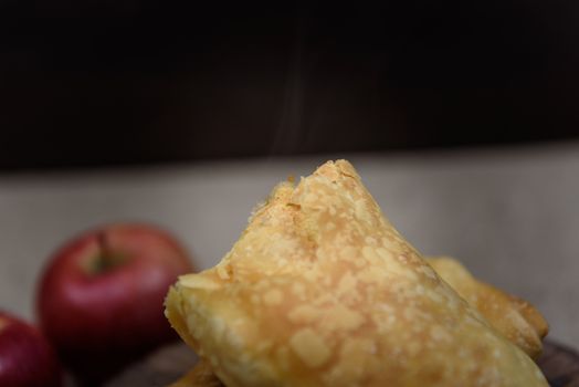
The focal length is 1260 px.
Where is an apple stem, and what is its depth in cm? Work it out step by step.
Pixel: (106, 253)
Edge pixels: (101, 231), (109, 269)
Size in pixels = √((109 - 101)² + (269 - 231)²) = 39 px
True size ≈ 1.8 cm
Depth = focal length × true size / size in pixels = 1260 × 1.8 / 39 = 58.2 cm
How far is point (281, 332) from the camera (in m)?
0.382
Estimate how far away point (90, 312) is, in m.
0.568
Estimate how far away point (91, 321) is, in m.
0.569
